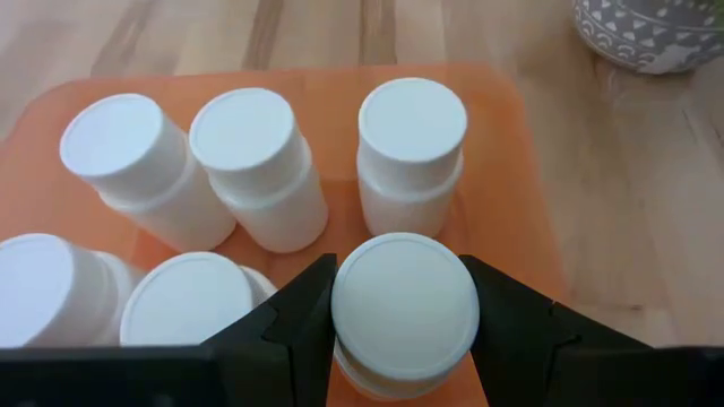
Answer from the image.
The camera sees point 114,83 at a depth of 9 in.
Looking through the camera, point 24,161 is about 8 in away.
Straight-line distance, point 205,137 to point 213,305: 2 in.
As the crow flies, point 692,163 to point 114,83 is 13 in.
